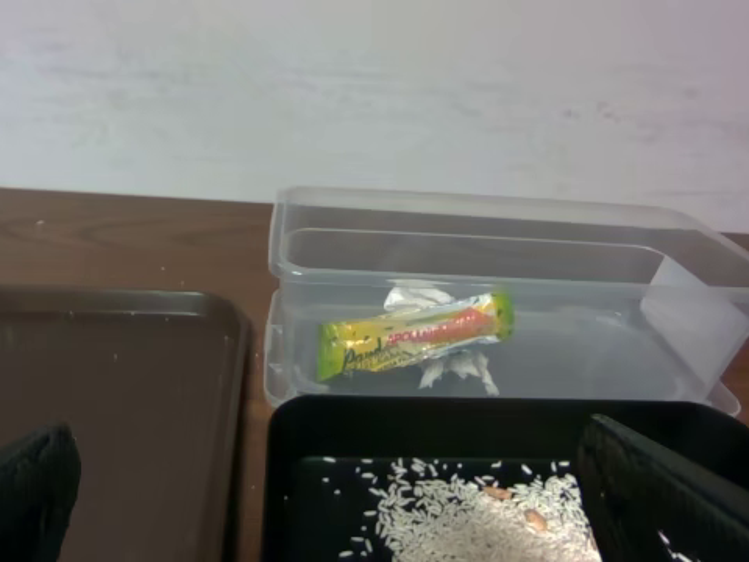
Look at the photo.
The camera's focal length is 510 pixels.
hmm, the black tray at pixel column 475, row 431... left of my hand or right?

right

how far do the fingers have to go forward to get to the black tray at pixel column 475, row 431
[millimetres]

159

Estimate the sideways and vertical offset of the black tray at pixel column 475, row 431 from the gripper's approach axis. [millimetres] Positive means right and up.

[91, -131]

